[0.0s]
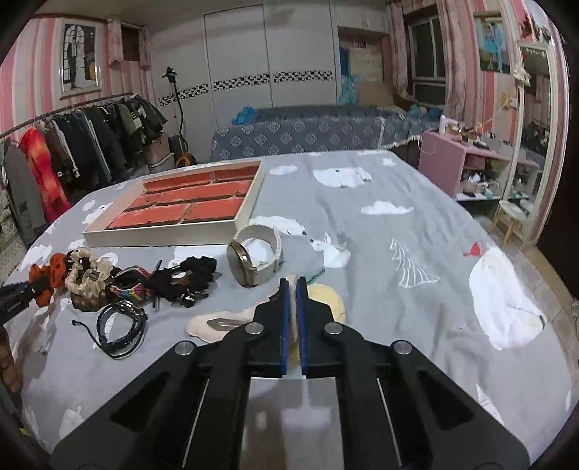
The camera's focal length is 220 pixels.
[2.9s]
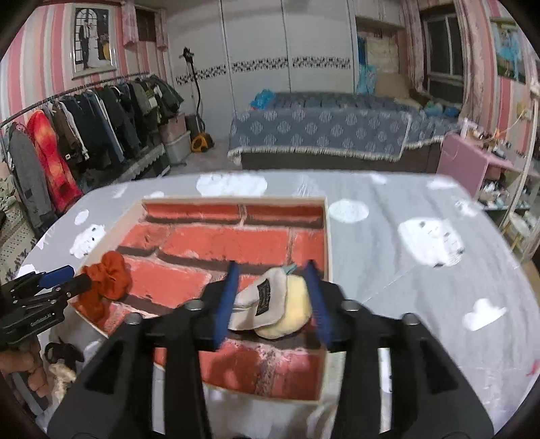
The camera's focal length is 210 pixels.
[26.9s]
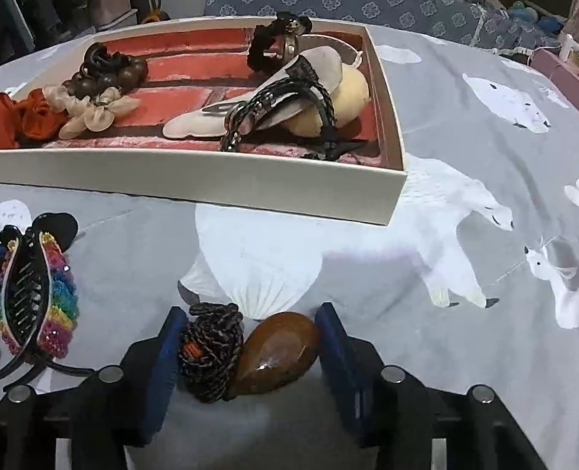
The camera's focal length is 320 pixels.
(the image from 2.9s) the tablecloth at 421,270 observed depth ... 0.19 meters.
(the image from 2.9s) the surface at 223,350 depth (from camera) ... 0.15 meters.
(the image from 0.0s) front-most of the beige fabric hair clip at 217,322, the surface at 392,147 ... The beige fabric hair clip at 217,322.
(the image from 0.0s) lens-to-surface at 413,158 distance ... 1.61 meters.
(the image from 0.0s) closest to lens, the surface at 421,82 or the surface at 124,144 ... The surface at 124,144.
